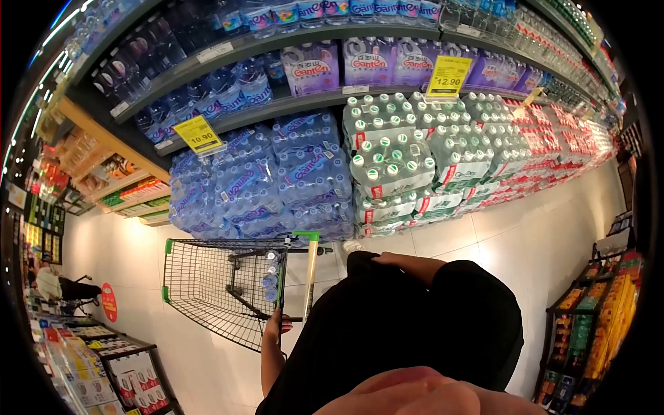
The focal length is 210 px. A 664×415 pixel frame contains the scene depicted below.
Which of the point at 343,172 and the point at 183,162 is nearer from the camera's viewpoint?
the point at 343,172

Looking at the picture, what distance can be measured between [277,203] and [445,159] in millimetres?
660

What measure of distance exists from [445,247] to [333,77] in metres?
1.544

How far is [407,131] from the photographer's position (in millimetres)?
693

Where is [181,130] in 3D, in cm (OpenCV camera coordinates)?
(-57.2, -29.9, 67.2)

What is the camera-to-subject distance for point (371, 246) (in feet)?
5.033

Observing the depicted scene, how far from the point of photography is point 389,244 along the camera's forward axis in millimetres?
1535

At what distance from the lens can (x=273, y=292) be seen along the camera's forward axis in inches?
36.87

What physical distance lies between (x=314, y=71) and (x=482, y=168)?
28.32 inches

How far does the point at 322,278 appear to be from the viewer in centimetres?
152.7

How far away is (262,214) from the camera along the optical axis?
86.1 centimetres

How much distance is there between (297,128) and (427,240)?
1307 millimetres

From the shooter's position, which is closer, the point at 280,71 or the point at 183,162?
the point at 280,71

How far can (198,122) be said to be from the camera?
0.669 meters

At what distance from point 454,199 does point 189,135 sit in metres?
1.199

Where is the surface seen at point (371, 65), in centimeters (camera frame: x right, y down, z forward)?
(16.6, -49.2, 61.8)

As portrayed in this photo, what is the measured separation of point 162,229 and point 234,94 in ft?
6.604

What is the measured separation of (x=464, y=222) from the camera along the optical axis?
150.3 cm

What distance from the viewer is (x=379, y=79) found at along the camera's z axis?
2.316ft

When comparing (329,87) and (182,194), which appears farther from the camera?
(182,194)

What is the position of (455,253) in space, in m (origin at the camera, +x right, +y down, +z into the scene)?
(1.082, 0.403, 1.478)
